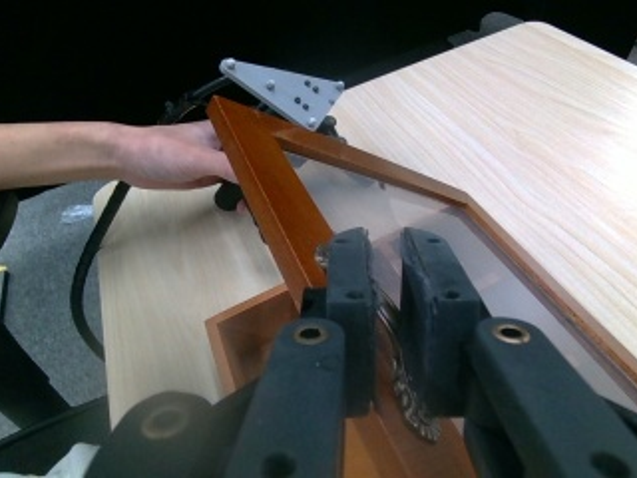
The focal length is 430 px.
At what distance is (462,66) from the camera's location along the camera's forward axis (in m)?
0.515

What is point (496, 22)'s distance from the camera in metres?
1.628

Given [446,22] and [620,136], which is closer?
[620,136]

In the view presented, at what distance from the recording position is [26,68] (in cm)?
92.6

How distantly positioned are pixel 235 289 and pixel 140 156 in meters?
0.128

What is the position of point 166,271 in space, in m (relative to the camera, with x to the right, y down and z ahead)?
(-0.135, 0.029, 0.395)

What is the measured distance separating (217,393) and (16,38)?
0.933m

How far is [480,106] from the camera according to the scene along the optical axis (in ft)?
1.513

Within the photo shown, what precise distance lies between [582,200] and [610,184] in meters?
0.032

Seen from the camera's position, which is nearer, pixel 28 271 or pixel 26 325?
pixel 26 325

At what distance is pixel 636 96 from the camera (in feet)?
1.381

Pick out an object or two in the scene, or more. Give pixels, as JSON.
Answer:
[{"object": "clear pane", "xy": [413, 214]}]

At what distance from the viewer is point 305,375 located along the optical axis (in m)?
0.062

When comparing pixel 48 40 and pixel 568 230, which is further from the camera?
pixel 48 40

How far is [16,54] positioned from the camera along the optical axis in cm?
90.7

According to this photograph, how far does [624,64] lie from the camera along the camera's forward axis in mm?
457

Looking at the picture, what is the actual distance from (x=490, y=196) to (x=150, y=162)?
286 millimetres

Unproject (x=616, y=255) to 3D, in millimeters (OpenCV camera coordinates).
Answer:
(226, 13, 312)
